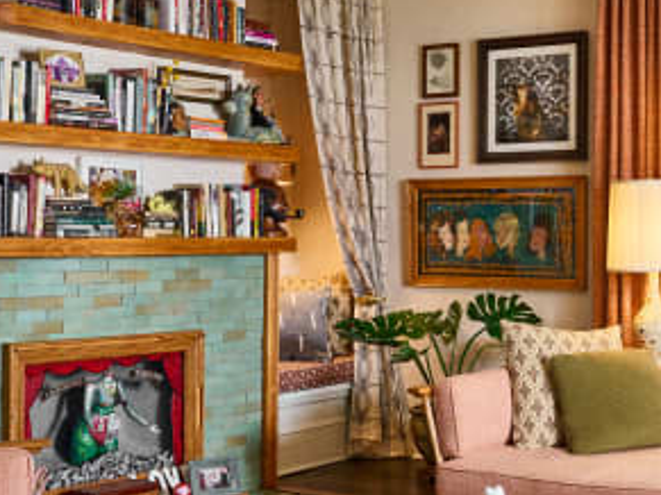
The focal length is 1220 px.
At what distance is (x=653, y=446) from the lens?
4793 millimetres

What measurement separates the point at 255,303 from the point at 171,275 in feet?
1.73

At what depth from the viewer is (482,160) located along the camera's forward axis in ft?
21.7

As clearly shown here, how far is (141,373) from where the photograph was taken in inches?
221

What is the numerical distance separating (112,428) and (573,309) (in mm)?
2360

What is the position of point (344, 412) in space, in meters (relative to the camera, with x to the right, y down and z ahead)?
(0.08, 0.92, 6.93)

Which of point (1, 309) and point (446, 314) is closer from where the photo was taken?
point (1, 309)

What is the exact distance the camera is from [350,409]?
684 cm

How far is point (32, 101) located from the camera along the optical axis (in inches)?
201

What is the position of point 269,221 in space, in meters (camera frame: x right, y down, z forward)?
(-0.29, -0.13, 6.11)

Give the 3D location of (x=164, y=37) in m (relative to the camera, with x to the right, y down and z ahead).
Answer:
(-0.70, -0.91, 5.53)

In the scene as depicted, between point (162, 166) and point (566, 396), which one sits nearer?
point (566, 396)

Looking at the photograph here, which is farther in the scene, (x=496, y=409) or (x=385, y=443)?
(x=385, y=443)

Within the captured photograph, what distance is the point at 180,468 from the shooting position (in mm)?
5667

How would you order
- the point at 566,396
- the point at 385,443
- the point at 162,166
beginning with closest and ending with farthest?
the point at 566,396 → the point at 162,166 → the point at 385,443

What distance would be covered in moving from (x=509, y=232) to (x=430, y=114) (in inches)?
33.2

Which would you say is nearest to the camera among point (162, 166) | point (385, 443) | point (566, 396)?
point (566, 396)

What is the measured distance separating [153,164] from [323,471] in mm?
1937

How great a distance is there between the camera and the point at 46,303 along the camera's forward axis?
17.0 feet

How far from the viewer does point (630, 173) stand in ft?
19.2

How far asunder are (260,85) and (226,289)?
1543 mm

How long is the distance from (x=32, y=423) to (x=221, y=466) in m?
0.86

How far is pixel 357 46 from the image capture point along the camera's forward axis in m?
6.81
